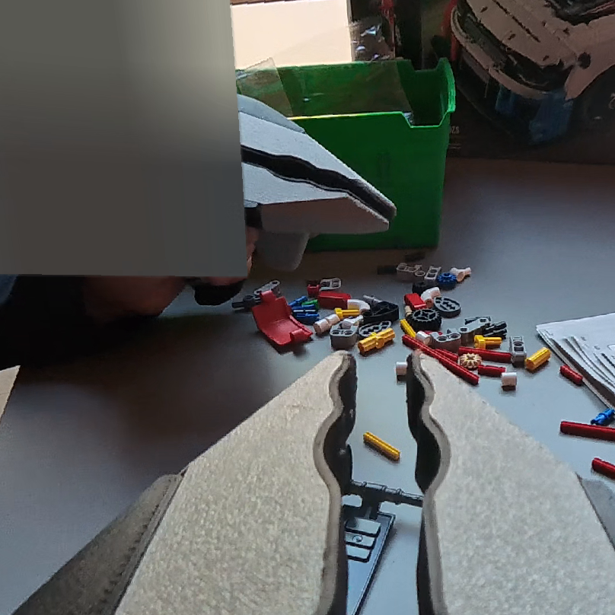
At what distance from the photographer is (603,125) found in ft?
2.017

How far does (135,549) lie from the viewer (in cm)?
8.1

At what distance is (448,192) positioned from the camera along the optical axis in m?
0.605

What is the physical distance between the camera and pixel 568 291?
0.410m

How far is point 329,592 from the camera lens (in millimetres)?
71

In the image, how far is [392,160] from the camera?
0.461 metres

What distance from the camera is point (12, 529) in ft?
0.921

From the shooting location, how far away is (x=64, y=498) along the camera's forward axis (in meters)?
0.295
